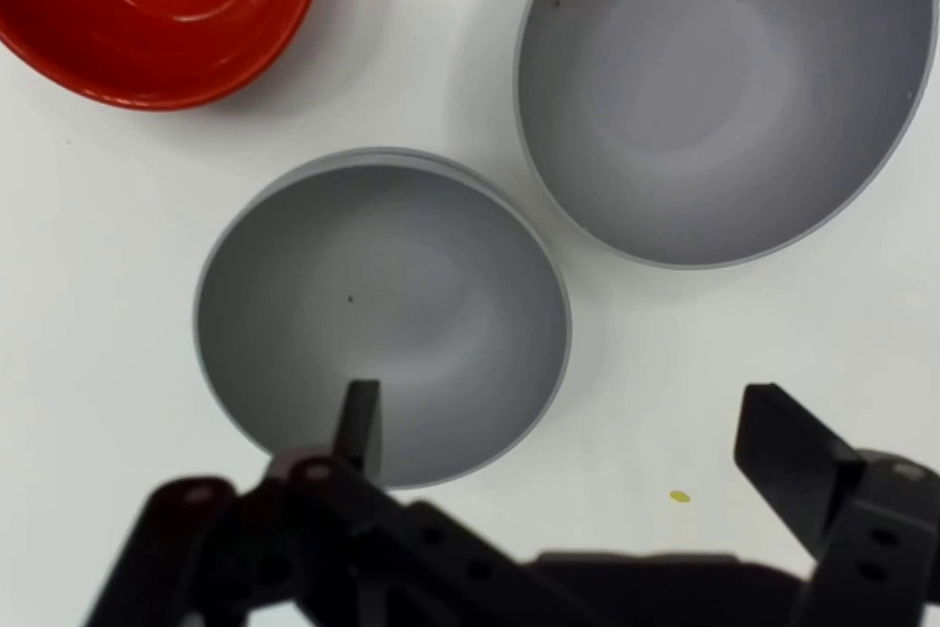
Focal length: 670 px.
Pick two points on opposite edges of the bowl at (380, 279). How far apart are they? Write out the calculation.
Actual size ≈ 16.5 cm
Edges: (208, 262), (564, 365)
Apparent size = √((564 - 208)² + (365 - 262)²) = 371 px
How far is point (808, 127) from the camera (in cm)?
33.1
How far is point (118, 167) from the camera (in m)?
0.360
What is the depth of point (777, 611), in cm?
8.6
